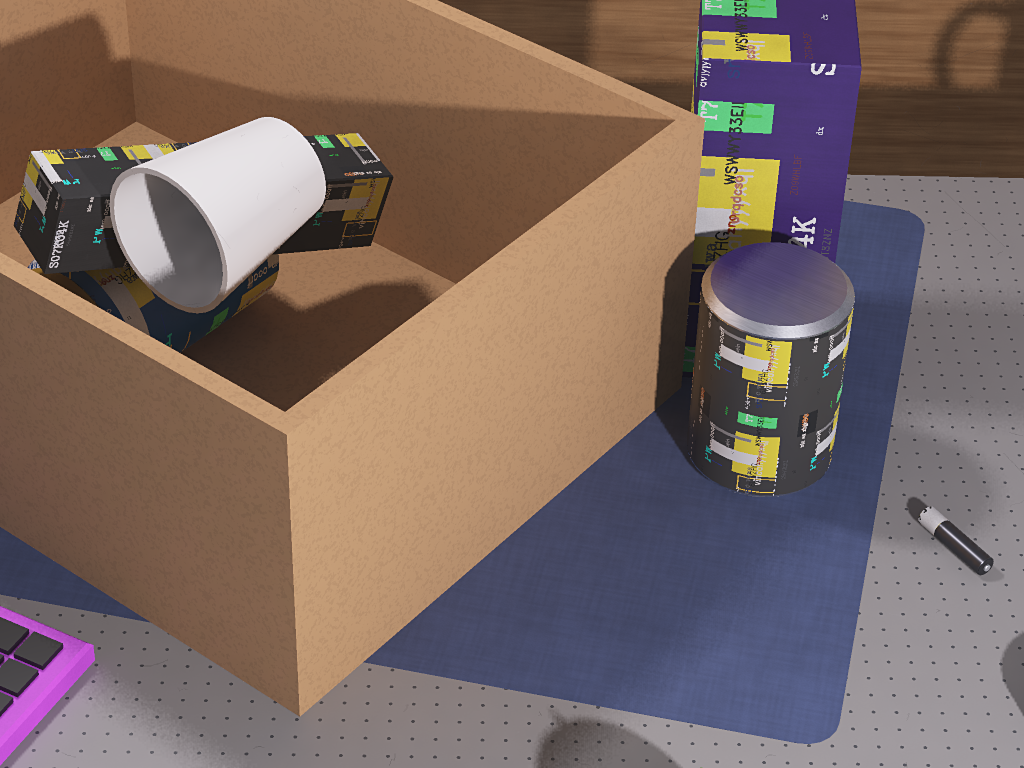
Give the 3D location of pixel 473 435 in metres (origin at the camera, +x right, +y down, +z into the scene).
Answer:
(-0.018, 0.024, 1.144)

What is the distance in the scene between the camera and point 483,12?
172.1cm

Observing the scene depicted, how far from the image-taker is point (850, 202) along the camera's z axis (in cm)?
143.8

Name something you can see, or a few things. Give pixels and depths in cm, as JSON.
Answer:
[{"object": "box", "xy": [771, 128], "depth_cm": 120.9}, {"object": "can", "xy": [769, 368], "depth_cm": 118.5}]

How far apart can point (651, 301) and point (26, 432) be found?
313 mm

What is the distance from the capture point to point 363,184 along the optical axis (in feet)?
4.172

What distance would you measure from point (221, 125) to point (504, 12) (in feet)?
1.158

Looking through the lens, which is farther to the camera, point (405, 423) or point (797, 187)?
point (797, 187)

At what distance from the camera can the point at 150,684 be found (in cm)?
113.7

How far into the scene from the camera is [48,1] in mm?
1373

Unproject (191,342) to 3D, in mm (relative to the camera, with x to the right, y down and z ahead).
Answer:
(-166, -22, 1288)

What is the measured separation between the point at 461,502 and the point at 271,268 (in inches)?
8.43

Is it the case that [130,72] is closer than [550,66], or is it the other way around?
[550,66]

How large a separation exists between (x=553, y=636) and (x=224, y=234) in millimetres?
242

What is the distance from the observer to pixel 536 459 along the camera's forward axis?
1.207 meters

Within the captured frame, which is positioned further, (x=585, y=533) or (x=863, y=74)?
(x=863, y=74)

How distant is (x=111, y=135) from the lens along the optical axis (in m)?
1.466

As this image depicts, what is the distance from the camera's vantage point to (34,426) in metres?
1.143
